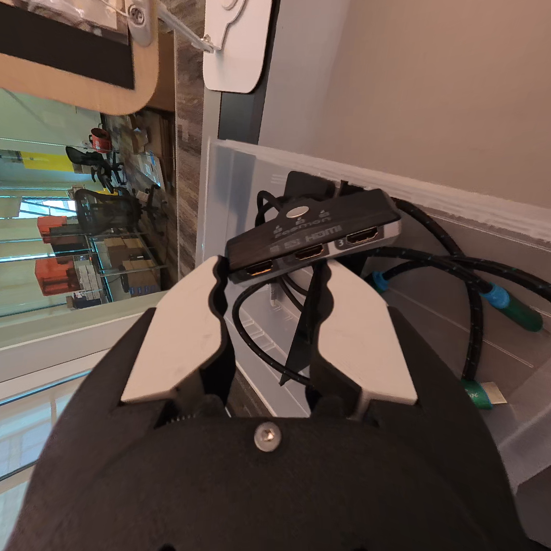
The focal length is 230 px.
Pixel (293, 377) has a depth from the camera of 0.20 metres.
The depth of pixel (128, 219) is 2.98 metres.
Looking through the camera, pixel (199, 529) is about 0.04 metres away.
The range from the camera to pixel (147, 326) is 0.08 metres.
